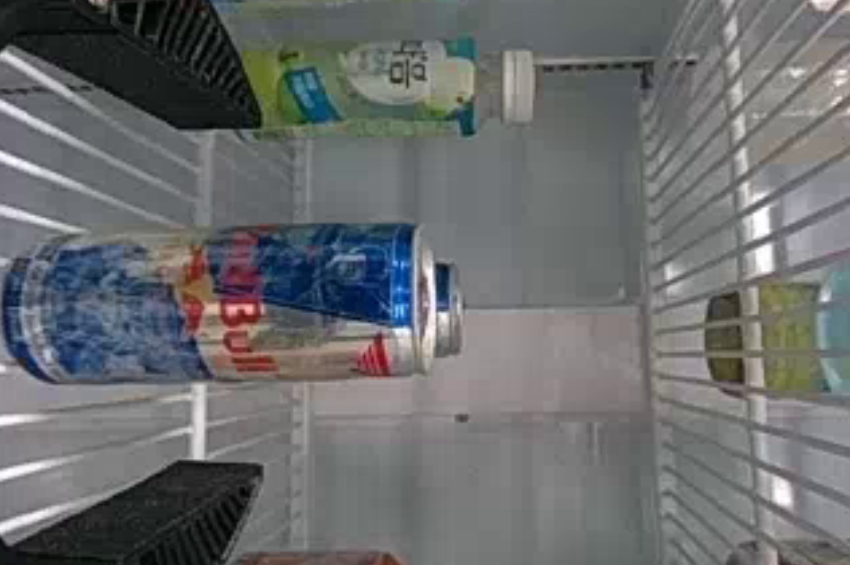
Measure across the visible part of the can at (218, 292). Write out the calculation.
Actual size ≈ 4.7 cm
Opposite edges: (217, 229), (221, 380)
Size in the image = √((221 - 217)² + (380 - 229)²) = 151 px
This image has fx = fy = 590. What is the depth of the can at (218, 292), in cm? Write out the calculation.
Distance = focal length × actual size / size in the image = 590 × 4.7 / 151 = 18.4 cm
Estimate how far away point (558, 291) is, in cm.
46.7
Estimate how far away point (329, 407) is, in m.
0.46
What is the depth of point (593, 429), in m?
0.46
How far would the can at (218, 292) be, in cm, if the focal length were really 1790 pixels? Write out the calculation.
Distance = focal length × actual size / size in the image = 1790 × 4.7 / 151 = 55.7 cm
